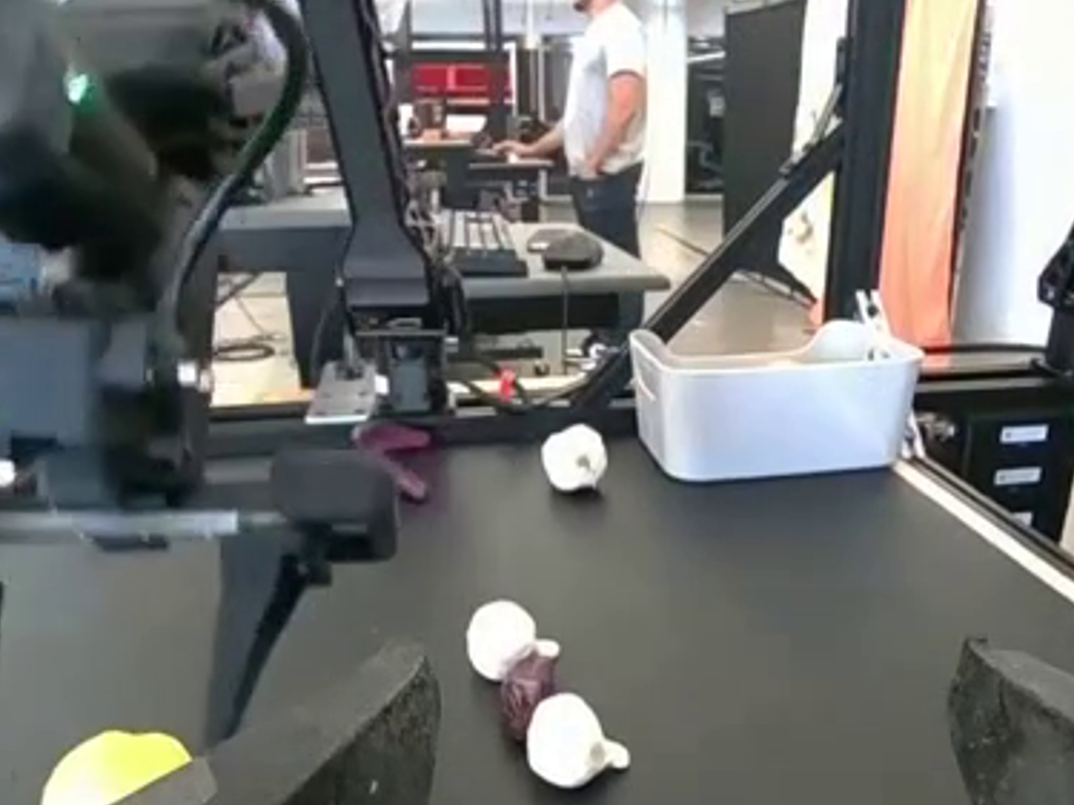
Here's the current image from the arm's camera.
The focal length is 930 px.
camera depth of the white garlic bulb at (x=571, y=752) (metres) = 0.348
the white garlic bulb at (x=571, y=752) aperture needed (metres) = 0.031
